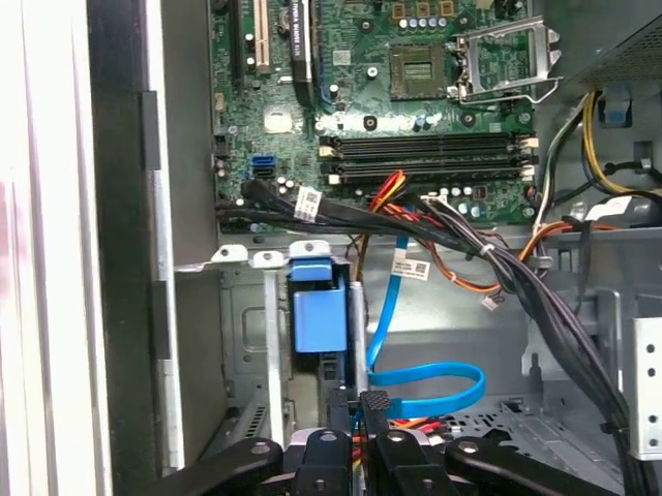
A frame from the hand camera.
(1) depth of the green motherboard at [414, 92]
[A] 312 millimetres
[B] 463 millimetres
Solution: A
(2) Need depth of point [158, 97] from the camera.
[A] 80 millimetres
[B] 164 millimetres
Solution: B
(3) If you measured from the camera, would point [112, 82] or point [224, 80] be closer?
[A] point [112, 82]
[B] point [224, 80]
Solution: A
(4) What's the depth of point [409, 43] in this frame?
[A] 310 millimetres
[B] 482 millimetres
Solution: A
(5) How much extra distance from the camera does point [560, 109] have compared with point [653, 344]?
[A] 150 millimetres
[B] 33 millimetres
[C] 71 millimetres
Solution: A
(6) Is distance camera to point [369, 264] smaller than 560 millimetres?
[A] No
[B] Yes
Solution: B
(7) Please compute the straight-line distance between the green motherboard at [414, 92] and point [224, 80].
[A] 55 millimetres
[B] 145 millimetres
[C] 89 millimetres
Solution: B
